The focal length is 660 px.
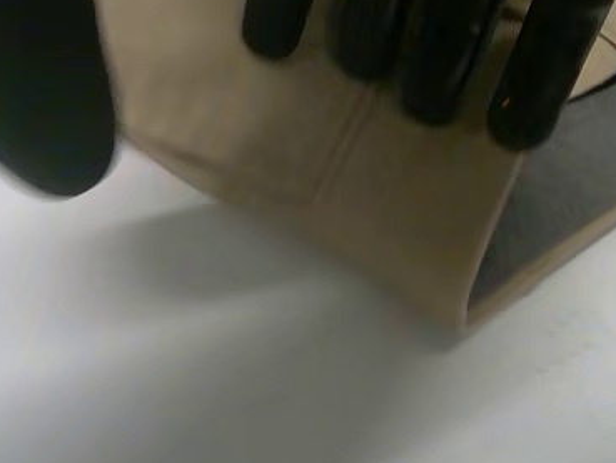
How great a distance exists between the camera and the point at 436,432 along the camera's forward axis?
0.600 feet

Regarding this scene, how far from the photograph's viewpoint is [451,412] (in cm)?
18.6

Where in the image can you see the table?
[109,443]

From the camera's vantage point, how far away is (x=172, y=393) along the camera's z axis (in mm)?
175

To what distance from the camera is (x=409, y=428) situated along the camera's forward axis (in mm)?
182

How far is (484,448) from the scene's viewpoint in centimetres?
18.4

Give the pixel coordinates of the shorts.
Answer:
[328,169]

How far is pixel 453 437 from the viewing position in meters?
0.183
